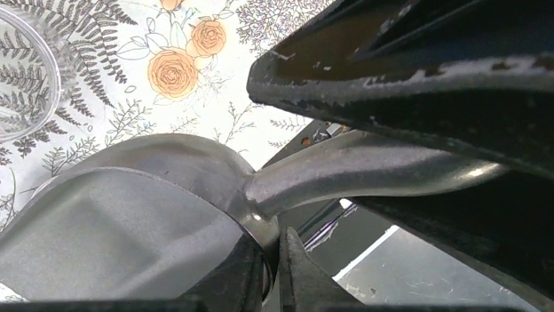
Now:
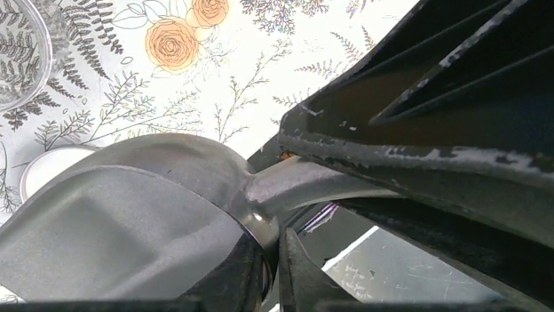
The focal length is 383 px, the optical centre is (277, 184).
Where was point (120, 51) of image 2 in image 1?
[124, 80]
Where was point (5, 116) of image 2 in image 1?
[15, 144]
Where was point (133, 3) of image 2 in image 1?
[136, 36]
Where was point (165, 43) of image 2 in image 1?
[166, 72]
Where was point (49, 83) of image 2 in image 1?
[57, 112]
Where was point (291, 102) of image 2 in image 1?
[288, 123]
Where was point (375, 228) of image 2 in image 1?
[374, 245]
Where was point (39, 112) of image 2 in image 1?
[47, 139]
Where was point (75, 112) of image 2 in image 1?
[81, 139]
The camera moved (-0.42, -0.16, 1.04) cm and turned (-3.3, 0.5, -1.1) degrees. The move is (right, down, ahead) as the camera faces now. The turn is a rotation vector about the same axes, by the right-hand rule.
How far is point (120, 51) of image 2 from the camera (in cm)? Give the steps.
Match in image 1: (124, 80)
Lens distortion: small
Corrected for the turn = (124, 80) rotated by (3.3, -0.5, 1.1) degrees = (120, 52)
Disparity in y = 52 - 51 = 1 px, too small to triangulate
Depth by eye ≈ 28.6 cm
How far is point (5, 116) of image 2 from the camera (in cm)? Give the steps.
Match in image 1: (15, 144)
Lens distortion: small
Corrected for the turn = (15, 144) rotated by (3.3, -0.5, 1.1) degrees = (9, 116)
Disparity in x = 9 - 5 = 4 px, too small to triangulate
Depth by eye ≈ 28.6 cm
